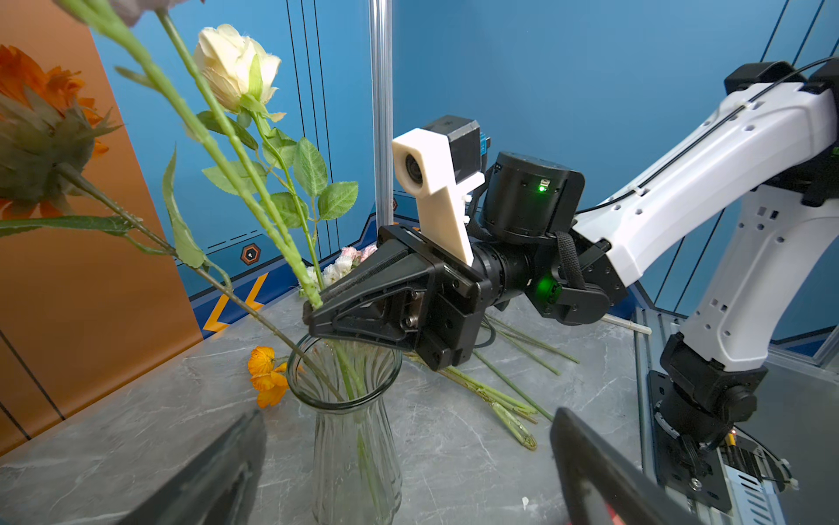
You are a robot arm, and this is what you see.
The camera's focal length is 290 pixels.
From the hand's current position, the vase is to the left.
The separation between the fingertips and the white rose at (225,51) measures 30.9 cm.
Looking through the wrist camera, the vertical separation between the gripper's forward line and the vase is 20.8 cm down.
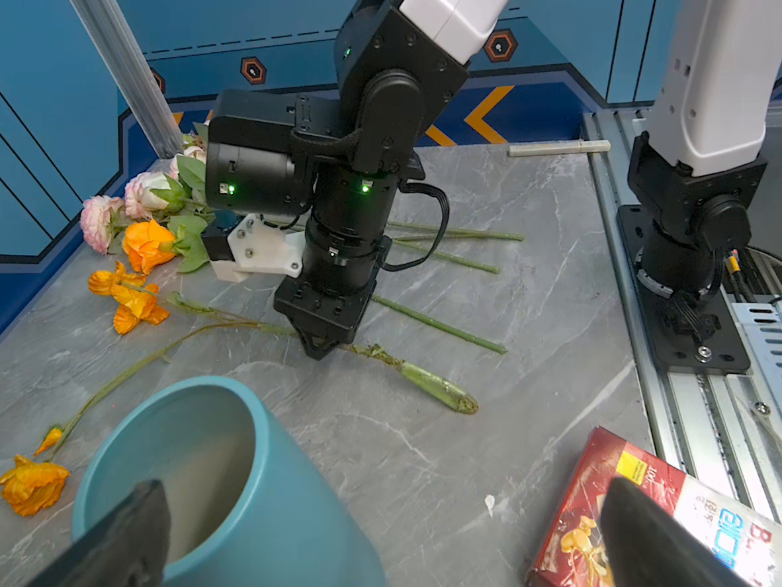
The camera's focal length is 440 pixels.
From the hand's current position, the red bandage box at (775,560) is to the right.
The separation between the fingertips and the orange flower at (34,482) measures 42.6 cm.
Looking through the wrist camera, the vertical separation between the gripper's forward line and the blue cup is 8.5 cm down.
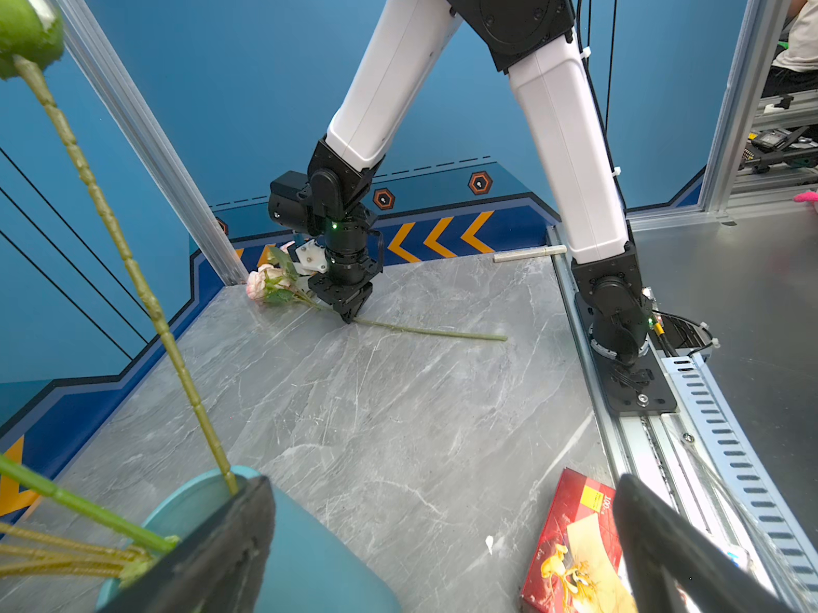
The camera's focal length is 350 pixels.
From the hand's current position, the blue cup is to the left.
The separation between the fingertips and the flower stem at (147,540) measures 15.7 cm.
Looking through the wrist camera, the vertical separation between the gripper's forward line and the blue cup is 11.3 cm down.
